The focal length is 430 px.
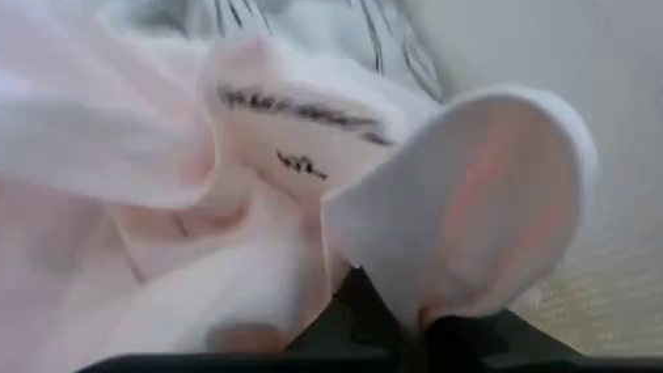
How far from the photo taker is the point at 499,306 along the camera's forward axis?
0.229ft

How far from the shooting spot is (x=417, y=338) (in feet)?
0.274

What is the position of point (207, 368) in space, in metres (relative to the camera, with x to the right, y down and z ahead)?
(-0.010, 0.015, 0.035)

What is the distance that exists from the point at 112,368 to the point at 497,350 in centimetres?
4.7

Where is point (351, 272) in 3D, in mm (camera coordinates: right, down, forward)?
(4, 18, 88)

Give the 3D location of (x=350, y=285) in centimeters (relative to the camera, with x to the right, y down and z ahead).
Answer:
(0.4, 1.9, 8.1)

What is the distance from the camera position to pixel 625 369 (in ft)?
0.107

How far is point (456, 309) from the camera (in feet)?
0.232

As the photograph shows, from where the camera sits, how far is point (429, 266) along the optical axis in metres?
0.083

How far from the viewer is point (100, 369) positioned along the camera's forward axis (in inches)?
1.40

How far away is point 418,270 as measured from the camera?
86mm

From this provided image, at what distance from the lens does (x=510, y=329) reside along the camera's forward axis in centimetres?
6.3

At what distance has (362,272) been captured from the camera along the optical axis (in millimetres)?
86
